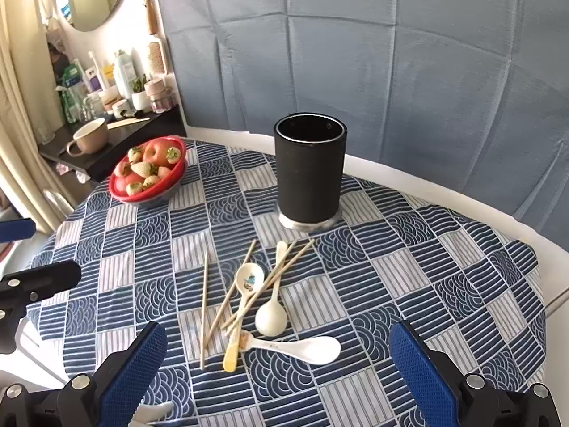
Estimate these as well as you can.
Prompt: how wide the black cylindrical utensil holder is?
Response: Maybe 9.6 centimetres.

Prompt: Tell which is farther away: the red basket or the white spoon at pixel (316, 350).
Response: That's the red basket.

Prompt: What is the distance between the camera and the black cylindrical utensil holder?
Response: I'd estimate 33.8 centimetres.

